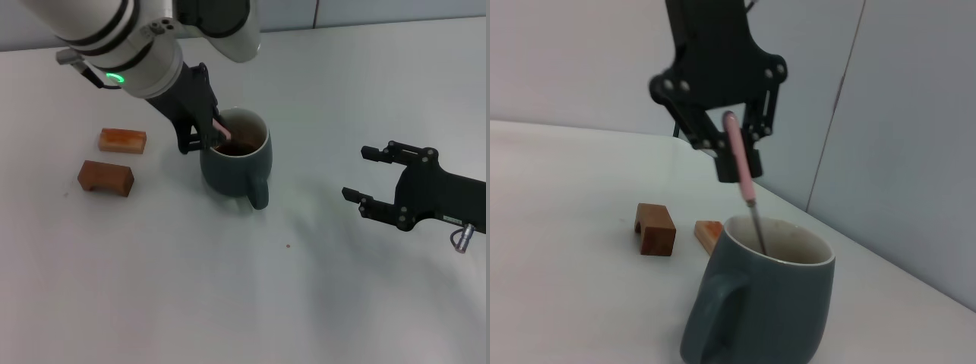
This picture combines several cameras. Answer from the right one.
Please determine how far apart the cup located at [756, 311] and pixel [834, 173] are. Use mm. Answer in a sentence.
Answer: The actual distance between the cup located at [756, 311] and pixel [834, 173] is close to 385 millimetres.
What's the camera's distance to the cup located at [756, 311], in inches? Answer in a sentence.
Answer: The z-distance from the camera to the cup located at [756, 311] is 11.1 inches.
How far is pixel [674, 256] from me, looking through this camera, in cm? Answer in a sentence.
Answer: The estimated depth of pixel [674, 256] from the camera is 44.1 centimetres.
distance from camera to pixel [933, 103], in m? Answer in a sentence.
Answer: The range from the camera to pixel [933, 103] is 0.520 metres.
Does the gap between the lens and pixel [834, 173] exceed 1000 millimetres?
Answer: No.
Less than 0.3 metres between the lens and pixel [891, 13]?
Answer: No.
